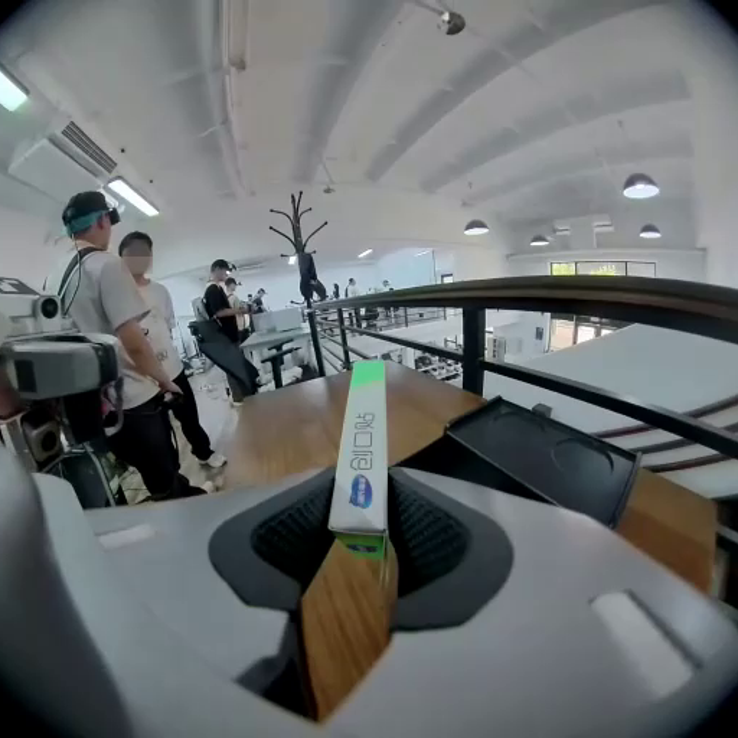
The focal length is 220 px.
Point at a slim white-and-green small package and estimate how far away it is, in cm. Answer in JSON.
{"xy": [358, 521], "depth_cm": 7.9}
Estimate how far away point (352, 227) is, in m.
3.900
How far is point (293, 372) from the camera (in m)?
1.729
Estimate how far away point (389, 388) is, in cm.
64.7
